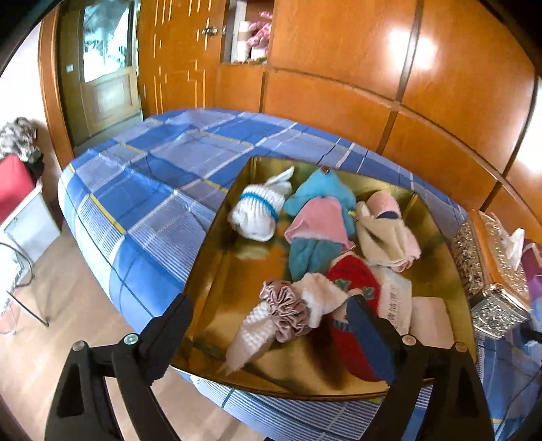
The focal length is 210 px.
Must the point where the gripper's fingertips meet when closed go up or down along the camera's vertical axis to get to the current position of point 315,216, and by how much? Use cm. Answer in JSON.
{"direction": "up", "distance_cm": 5.5}

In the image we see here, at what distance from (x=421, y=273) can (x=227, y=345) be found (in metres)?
0.256

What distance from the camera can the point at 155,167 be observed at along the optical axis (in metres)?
0.329

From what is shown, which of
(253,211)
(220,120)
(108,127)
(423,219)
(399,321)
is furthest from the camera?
(108,127)

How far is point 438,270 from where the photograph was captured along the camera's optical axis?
0.203m

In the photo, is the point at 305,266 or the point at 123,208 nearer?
the point at 305,266

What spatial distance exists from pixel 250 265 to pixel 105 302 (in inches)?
37.64

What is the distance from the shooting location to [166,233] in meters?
0.231

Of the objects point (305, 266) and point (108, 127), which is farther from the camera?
point (108, 127)

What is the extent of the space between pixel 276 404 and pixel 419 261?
0.837 ft

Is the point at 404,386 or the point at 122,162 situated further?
the point at 122,162

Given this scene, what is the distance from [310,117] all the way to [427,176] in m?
0.381

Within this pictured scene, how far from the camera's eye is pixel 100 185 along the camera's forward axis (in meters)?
0.288

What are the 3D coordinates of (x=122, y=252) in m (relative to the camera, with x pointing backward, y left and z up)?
(-0.212, 0.182, -0.019)

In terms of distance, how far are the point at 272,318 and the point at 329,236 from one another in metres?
0.101

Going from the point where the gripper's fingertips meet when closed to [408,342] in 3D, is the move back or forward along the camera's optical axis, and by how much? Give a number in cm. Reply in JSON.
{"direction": "back", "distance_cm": 6.8}

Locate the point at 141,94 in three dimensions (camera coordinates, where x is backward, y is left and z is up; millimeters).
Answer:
(-1229, 1106, 1238)

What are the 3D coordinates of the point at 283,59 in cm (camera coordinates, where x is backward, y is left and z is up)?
(-44.0, -4.1, 51.3)

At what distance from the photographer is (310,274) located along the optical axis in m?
0.160

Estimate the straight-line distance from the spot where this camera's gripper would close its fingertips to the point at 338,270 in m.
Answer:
0.063

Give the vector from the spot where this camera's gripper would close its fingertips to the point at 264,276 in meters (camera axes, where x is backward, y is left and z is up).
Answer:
(-0.083, 0.005, -0.006)

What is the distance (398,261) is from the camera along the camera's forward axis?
185mm

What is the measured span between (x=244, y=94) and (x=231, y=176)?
460 mm

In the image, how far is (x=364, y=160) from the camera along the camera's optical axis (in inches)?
16.81

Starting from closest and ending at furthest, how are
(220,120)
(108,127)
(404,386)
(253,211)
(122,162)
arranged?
(404,386) → (253,211) → (122,162) → (220,120) → (108,127)

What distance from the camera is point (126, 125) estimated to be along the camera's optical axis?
226.5cm

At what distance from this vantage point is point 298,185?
29.2 centimetres
